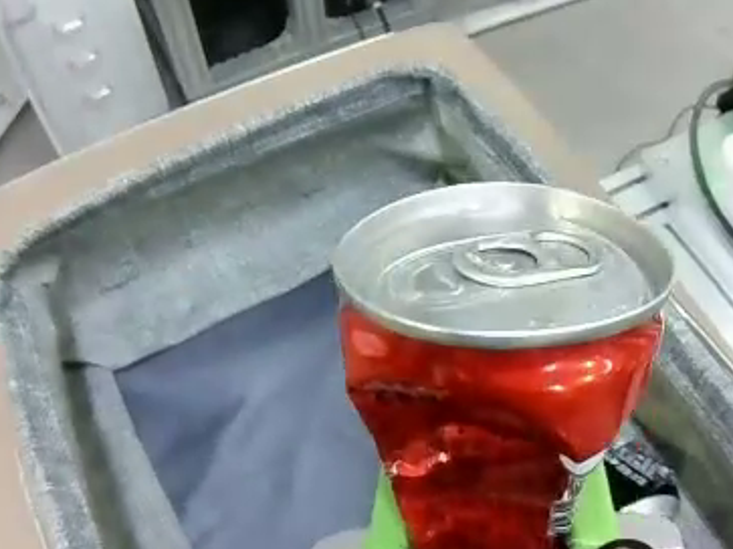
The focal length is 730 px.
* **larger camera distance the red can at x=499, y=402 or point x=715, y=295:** point x=715, y=295
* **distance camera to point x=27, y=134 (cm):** 162
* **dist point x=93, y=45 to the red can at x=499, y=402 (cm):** 148
